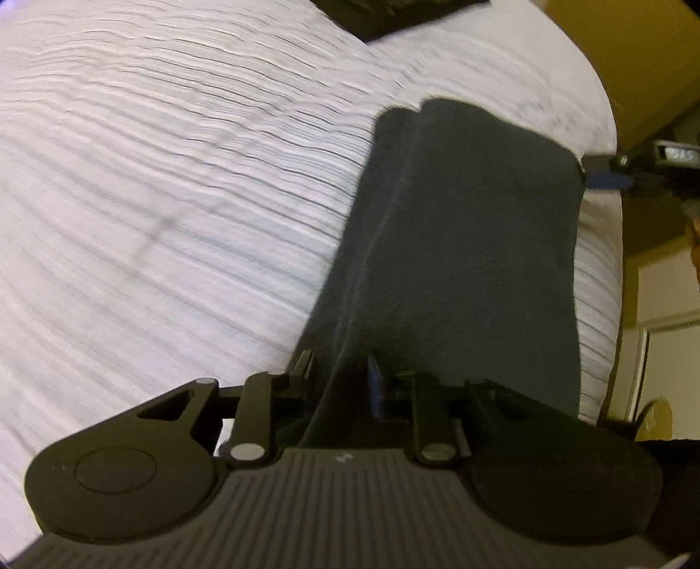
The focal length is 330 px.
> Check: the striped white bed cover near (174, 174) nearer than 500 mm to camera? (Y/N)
Y
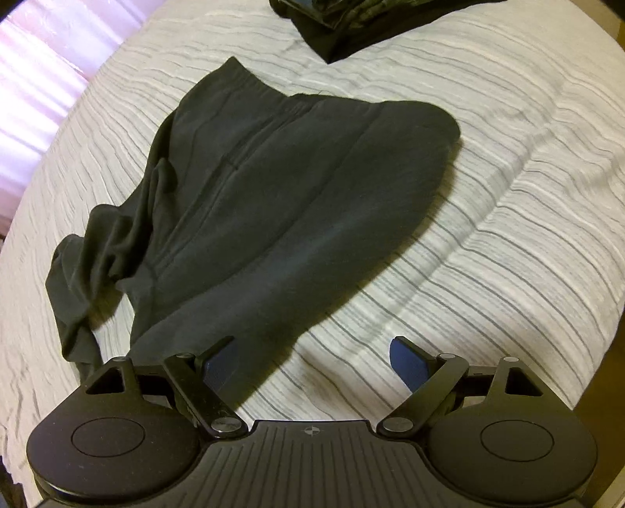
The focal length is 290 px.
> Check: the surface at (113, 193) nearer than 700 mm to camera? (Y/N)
Y
